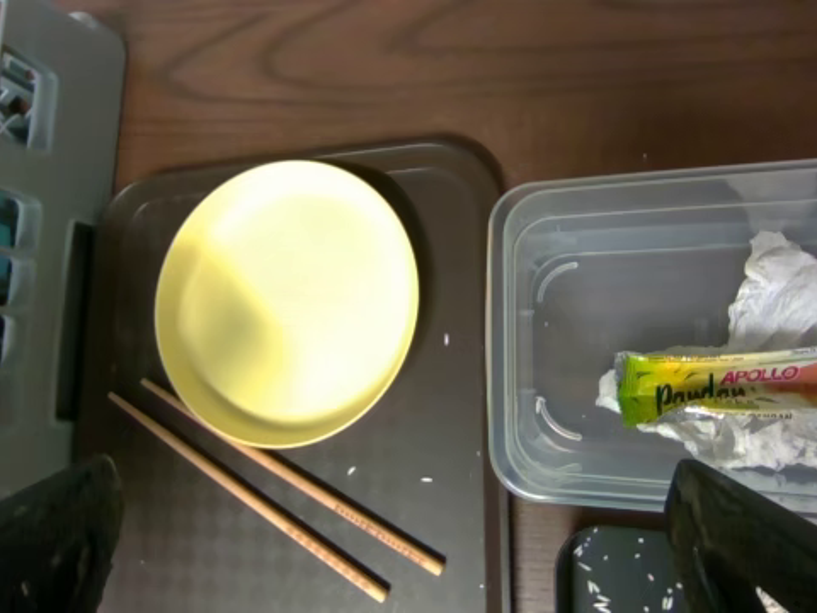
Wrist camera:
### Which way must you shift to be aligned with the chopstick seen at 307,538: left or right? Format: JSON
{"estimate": "left"}

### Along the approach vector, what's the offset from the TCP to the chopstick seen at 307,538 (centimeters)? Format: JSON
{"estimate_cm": 18.0}

